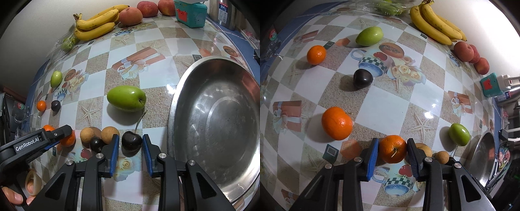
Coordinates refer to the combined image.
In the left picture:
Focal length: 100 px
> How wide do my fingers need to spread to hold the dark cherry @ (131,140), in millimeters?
about 27 millimeters
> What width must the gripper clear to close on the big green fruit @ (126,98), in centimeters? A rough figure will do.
about 3 centimeters
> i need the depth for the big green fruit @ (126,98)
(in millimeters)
about 123 millimeters
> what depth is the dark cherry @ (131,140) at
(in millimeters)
about 122 millimeters
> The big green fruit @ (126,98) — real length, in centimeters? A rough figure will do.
about 6 centimeters
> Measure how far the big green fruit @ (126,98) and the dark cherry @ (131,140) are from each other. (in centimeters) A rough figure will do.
about 5 centimeters
